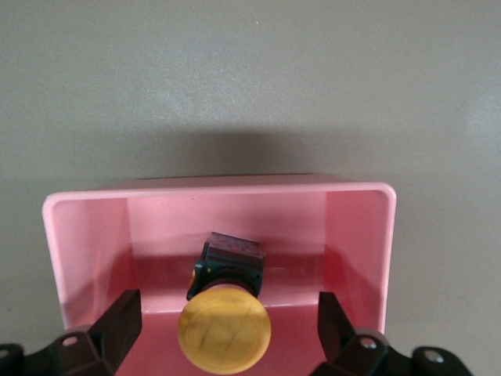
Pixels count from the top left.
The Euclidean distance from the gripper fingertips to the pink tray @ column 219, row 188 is 7.1 centimetres.
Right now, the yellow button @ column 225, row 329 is 4.4 centimetres from the gripper tips.
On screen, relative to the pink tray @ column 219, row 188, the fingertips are lower.
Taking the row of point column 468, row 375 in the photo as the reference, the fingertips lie above it.
